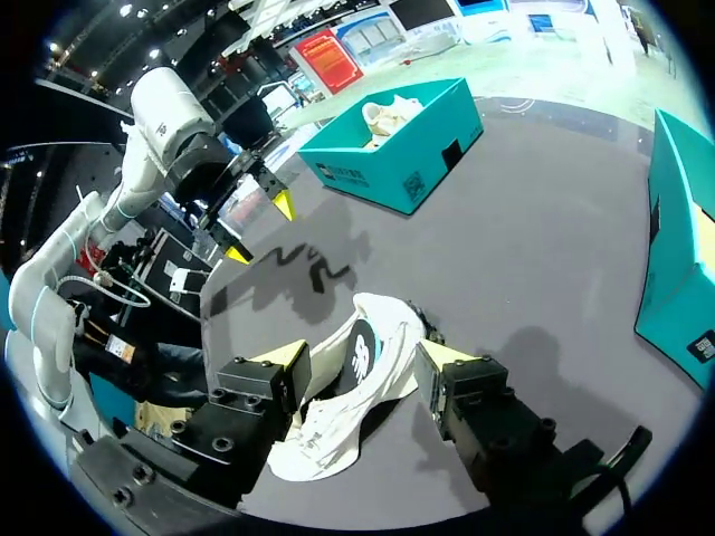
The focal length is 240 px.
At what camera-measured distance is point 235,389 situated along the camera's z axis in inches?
2.68

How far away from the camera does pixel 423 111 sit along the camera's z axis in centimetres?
33.0

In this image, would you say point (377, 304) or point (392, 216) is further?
point (392, 216)

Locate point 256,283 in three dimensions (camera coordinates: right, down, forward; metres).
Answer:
(-0.279, 0.068, 0.577)

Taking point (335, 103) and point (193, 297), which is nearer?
point (193, 297)

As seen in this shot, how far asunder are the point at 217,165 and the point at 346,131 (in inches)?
19.70

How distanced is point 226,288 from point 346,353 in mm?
602

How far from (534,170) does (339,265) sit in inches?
15.68

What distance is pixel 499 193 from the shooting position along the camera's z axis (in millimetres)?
328

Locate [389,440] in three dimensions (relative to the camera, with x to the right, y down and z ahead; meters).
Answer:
(0.031, 0.213, 0.214)

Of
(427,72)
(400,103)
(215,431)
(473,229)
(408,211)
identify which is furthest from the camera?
(427,72)

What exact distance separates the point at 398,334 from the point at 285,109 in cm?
709.5

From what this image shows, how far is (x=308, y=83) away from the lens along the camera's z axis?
16.990 feet

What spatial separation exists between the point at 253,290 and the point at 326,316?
0.290 m

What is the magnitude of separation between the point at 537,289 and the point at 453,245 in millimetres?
141

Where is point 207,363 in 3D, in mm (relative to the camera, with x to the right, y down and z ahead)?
(-428, 293, 502)

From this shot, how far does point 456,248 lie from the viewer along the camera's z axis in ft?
1.057

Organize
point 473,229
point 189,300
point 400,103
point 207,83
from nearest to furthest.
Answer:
1. point 473,229
2. point 400,103
3. point 189,300
4. point 207,83

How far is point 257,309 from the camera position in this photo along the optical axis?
503 mm

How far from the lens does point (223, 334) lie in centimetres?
52.8

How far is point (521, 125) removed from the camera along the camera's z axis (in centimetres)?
38.3

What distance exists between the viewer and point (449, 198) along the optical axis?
1.256ft

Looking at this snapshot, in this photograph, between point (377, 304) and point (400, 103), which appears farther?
point (400, 103)
